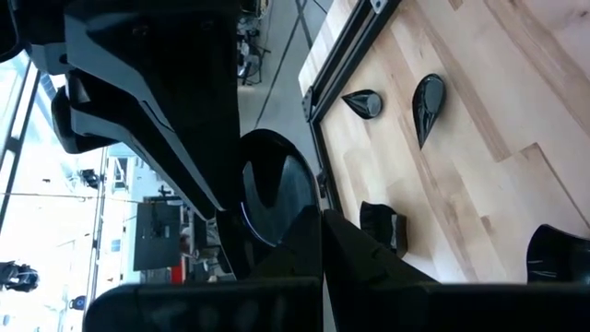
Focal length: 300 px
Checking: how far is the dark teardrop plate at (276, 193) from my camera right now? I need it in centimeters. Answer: About 12.8 centimeters.
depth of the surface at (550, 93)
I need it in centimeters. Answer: About 26.4 centimeters.
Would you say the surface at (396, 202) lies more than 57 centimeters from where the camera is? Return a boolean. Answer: False
